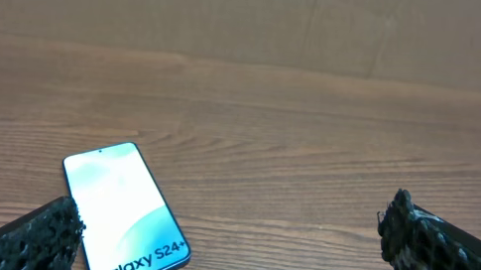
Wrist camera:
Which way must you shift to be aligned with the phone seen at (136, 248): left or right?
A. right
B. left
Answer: B
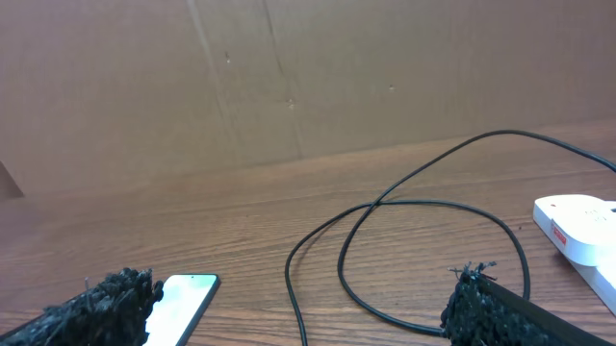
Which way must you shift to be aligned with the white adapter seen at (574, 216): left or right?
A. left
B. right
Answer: B
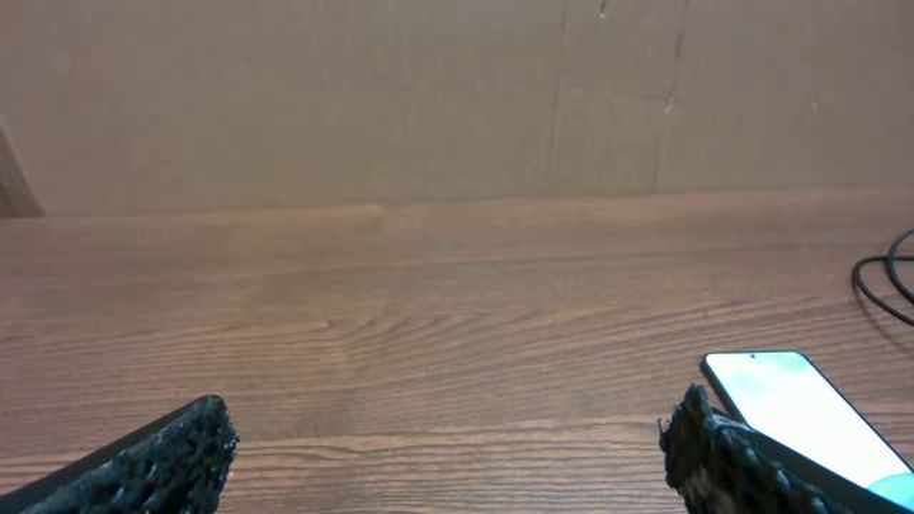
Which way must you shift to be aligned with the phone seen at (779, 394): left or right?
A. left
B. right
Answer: B
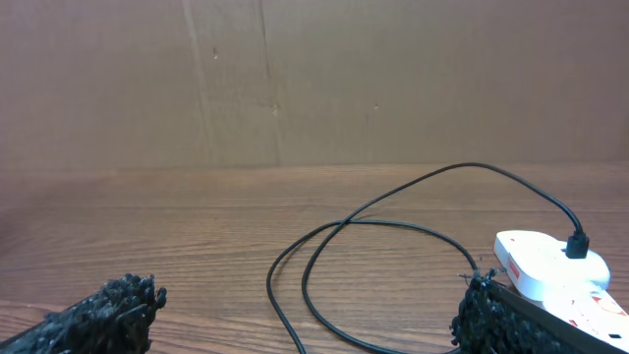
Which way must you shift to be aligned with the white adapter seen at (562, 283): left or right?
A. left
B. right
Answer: B
